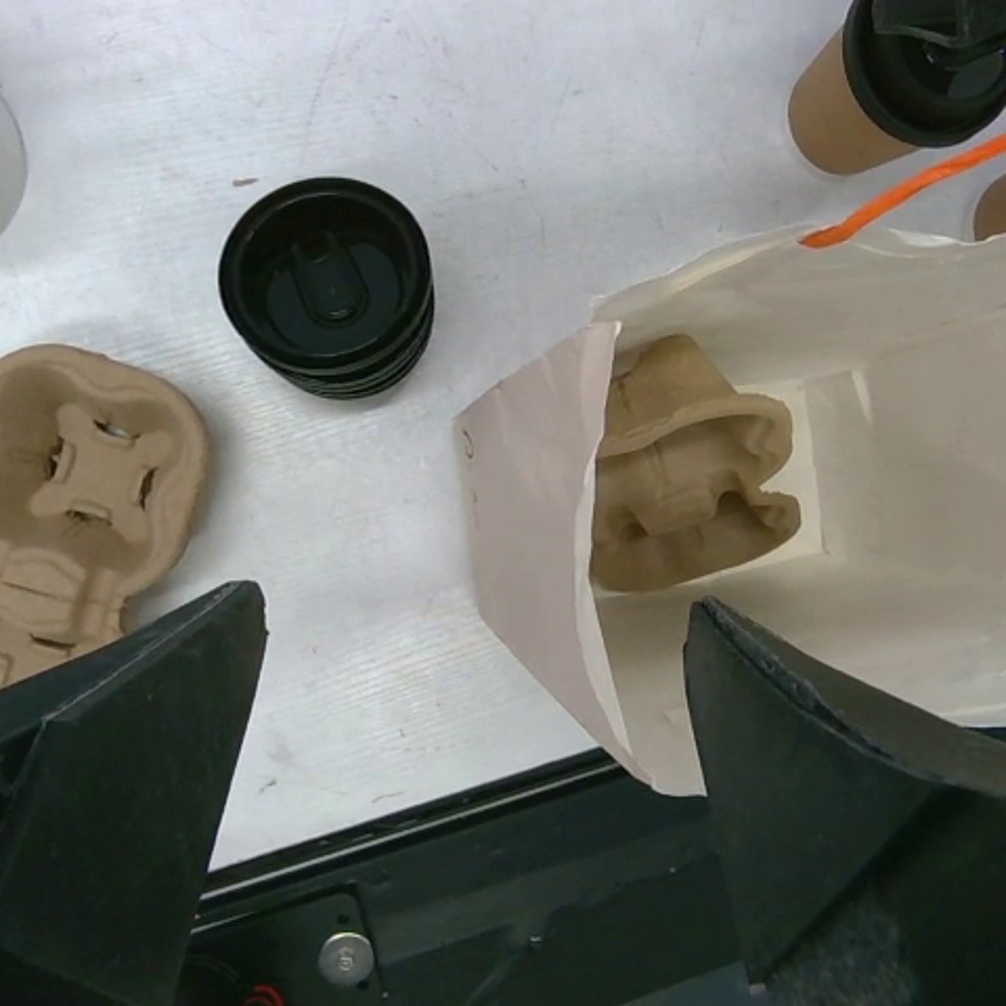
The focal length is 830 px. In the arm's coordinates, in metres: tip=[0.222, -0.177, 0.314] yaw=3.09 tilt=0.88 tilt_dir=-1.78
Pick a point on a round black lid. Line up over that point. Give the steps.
Round black lid: at (323, 267)
Spot straight below the gripper: (391, 533)
Offset right in the image ≈ -0.034 m
Offset up in the image ≈ 0.122 m
Image right, in the arm's axes = (cos(yaw), sin(yaw)) = (cos(3.09), sin(3.09)) = (-0.999, 0.052)
Image up, in the arm's axes = (-sin(yaw), cos(yaw)) = (-0.052, -0.999)
Move = offset right · image right + offset up · image up = -0.034 · (-0.999, 0.052) + 0.122 · (-0.052, -0.999) = (0.028, -0.124) m
New position = tip + move = (0.222, -0.177) + (0.028, -0.124) = (0.250, -0.301) m
Distance to move = √(0.028² + (-0.124)²) = 0.127 m
Lined up to begin with (within 0.02 m)? 0.127 ≥ 0.02, so no
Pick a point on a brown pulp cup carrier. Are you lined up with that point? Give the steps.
Brown pulp cup carrier: at (72, 480)
Spot straight below the gripper: (391, 533)
Offset right in the image ≈ -0.156 m
Offset up in the image ≈ 0.026 m
Image right, in the arm's axes = (cos(yaw), sin(yaw)) = (cos(3.09), sin(3.09)) = (-0.999, 0.052)
Image up, in the arm's axes = (-sin(yaw), cos(yaw)) = (-0.052, -0.999)
Move = offset right · image right + offset up · image up = -0.156 · (-0.999, 0.052) + 0.026 · (-0.052, -0.999) = (0.154, -0.034) m
New position = tip + move = (0.222, -0.177) + (0.154, -0.034) = (0.376, -0.211) m
Distance to move = √(0.154² + (-0.034)²) = 0.158 m
Lined up (within 0.02 m)? 0.158 ≥ 0.02, so no
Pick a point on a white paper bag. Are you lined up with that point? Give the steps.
White paper bag: at (975, 388)
Spot straight below the gripper: (391, 533)
Offset right in the image ≈ 0.238 m
Offset up in the image ≈ 0.067 m
Image right, in the arm's axes = (cos(yaw), sin(yaw)) = (cos(3.09), sin(3.09)) = (-0.999, 0.052)
Image up, in the arm's axes = (-sin(yaw), cos(yaw)) = (-0.052, -0.999)
Move = offset right · image right + offset up · image up = 0.238 · (-0.999, 0.052) + 0.067 · (-0.052, -0.999) = (-0.241, -0.055) m
New position = tip + move = (0.222, -0.177) + (-0.241, -0.055) = (-0.019, -0.232) m
Distance to move = √((-0.241)² + (-0.055)²) = 0.247 m
Lined up (within 0.02 m)? 0.247 ≥ 0.02, so no
